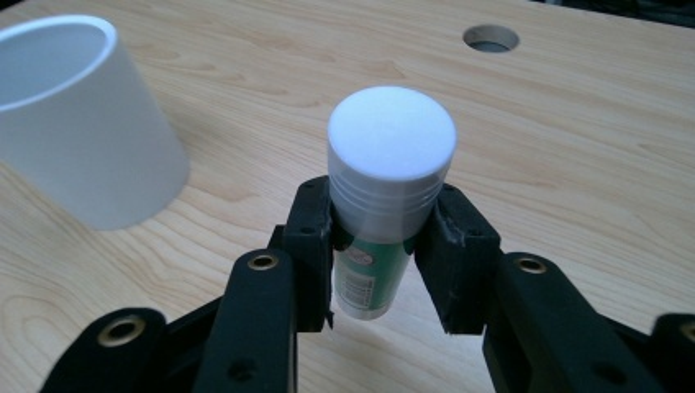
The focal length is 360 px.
**Point (618, 285) closer than point (546, 146)?**
yes

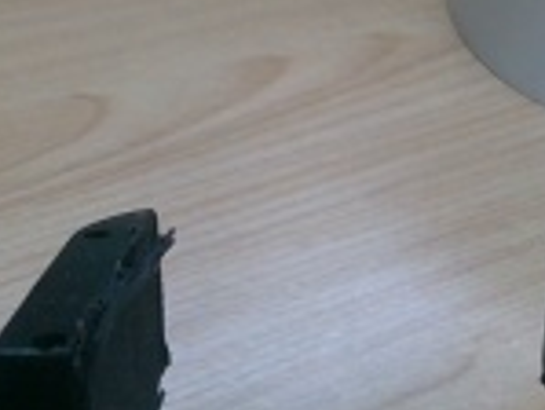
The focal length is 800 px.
**Point (221, 78) closer than point (243, 236)?**
no

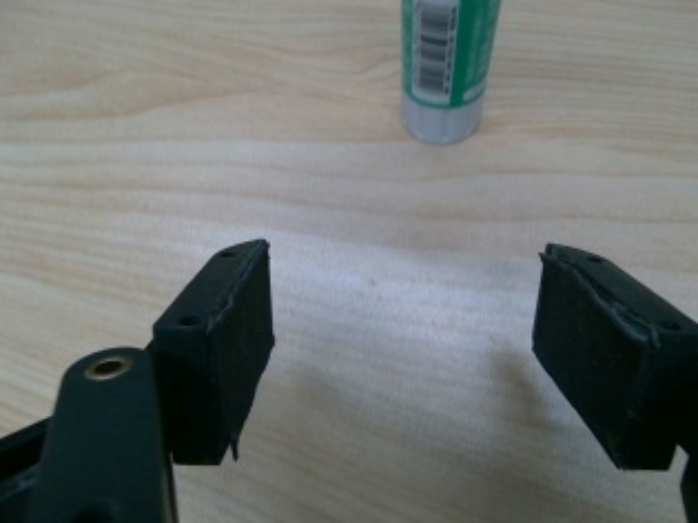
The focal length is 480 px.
**Point (258, 34) closer than point (397, 501)?**
no

